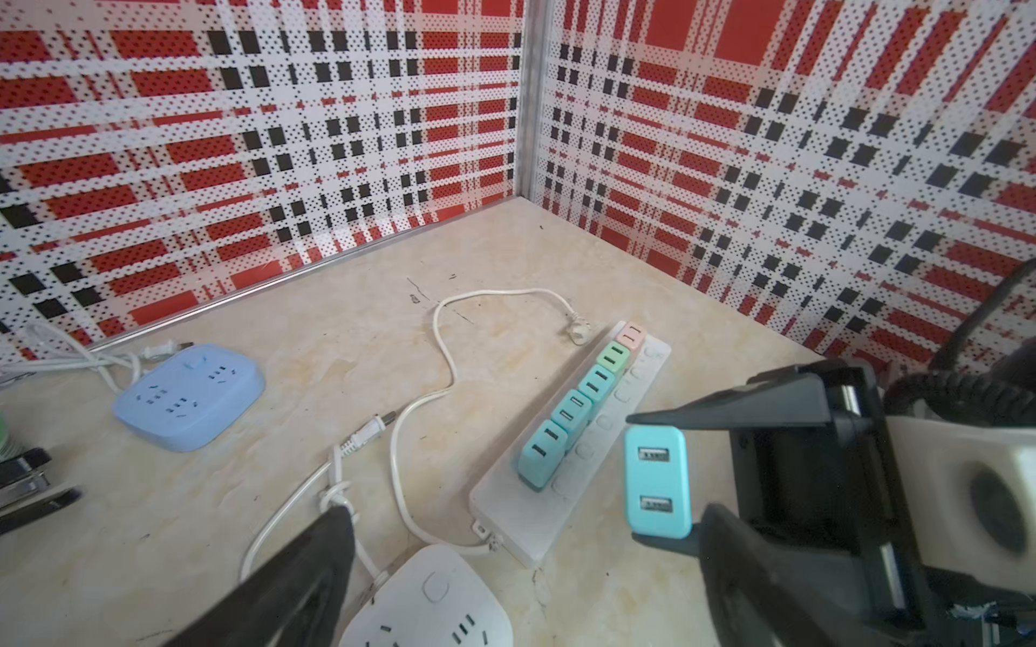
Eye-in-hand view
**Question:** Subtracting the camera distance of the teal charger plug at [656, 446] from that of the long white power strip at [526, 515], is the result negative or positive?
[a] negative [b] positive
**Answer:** b

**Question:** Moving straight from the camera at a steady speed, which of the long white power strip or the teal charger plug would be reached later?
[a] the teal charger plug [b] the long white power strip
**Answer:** b

